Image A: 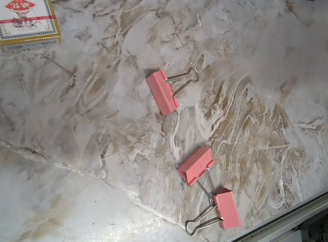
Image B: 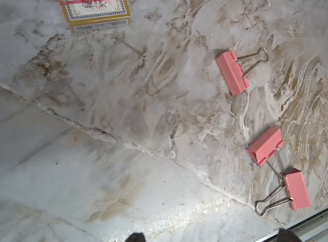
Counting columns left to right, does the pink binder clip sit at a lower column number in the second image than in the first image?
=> No
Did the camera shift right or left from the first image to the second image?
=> Left
